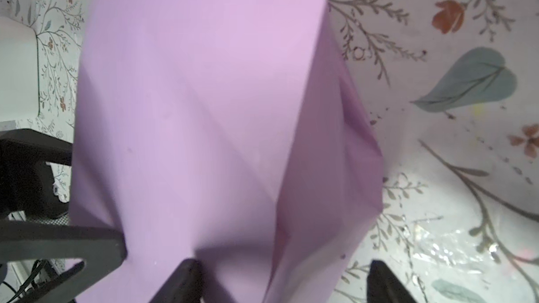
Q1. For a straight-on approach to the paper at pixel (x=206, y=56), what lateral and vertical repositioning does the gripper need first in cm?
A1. 1.8 to the left; 6.5 up

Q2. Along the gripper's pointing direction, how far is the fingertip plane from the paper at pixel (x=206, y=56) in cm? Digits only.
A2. 0.8

